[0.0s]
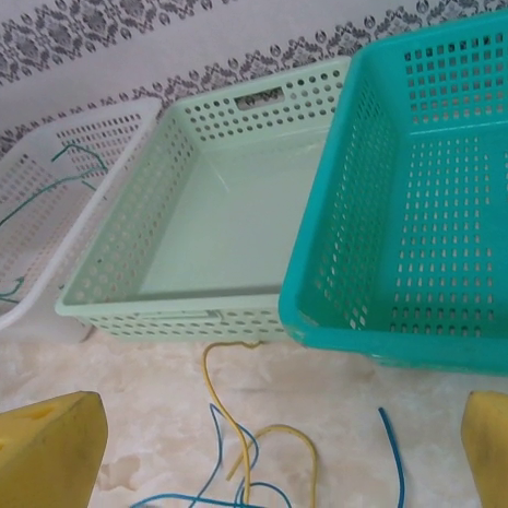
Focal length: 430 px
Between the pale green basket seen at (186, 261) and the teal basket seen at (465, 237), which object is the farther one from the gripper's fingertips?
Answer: pale green basket
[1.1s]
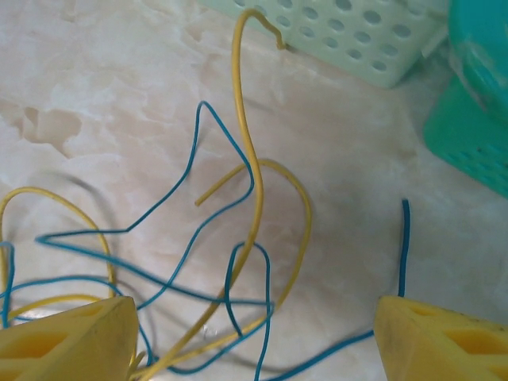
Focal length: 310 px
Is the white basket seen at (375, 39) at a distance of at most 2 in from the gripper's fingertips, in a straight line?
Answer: No.
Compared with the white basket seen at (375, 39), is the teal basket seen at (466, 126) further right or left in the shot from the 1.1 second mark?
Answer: right
